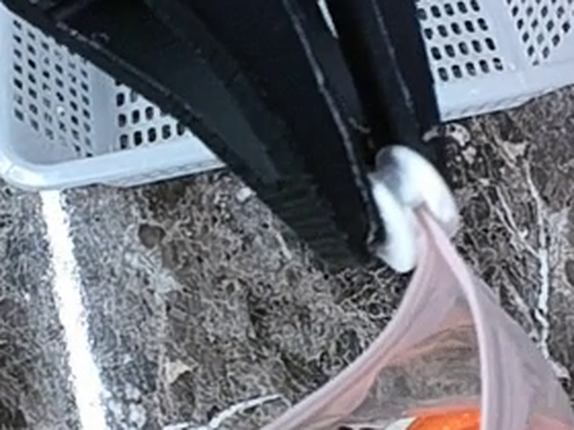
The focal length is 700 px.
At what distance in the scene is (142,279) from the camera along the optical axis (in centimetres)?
41.7

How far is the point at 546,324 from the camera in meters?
0.386

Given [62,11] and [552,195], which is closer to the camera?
[62,11]

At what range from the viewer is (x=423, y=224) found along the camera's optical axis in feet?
0.296

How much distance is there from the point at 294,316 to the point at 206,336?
53 millimetres

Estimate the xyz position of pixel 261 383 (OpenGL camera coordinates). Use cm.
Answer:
(-1.4, -9.6, -39.1)

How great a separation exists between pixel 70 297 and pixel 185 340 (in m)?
0.079

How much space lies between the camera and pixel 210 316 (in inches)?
15.99

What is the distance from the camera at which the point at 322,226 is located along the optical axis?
0.095 meters

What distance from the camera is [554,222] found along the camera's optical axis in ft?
1.329

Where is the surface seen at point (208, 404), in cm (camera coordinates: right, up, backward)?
(-4.4, -10.8, -39.0)

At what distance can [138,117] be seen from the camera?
1.480 ft

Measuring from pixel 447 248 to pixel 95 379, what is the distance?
349mm

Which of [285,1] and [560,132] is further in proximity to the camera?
[560,132]

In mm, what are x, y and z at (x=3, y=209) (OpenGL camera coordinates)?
(-188, 3, -441)

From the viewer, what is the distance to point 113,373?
1.311 ft

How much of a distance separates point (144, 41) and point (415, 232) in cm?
5.1

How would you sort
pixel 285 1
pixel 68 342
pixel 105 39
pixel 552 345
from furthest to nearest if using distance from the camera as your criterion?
pixel 68 342 → pixel 552 345 → pixel 105 39 → pixel 285 1

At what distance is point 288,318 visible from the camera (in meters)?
0.402

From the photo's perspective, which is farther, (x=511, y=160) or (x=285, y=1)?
(x=511, y=160)

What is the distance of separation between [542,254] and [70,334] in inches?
11.30

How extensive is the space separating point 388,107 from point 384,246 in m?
0.018

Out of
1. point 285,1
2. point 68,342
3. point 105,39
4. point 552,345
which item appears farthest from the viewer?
point 68,342
